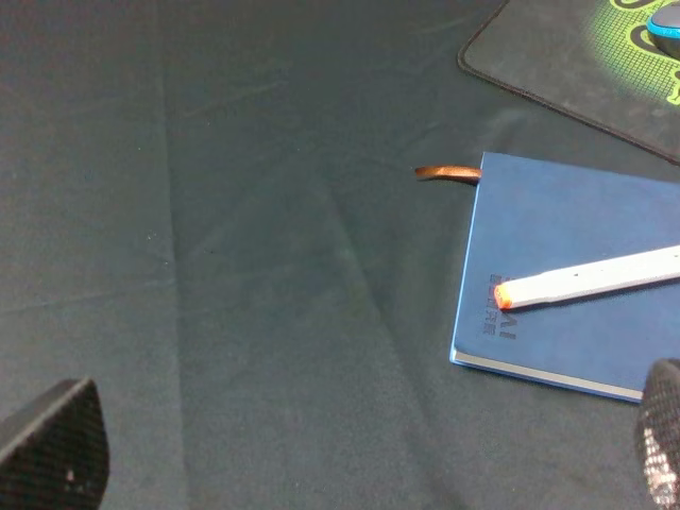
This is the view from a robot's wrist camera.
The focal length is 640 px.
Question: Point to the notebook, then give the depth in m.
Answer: (574, 234), 0.399 m

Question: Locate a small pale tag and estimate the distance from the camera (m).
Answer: Not visible.

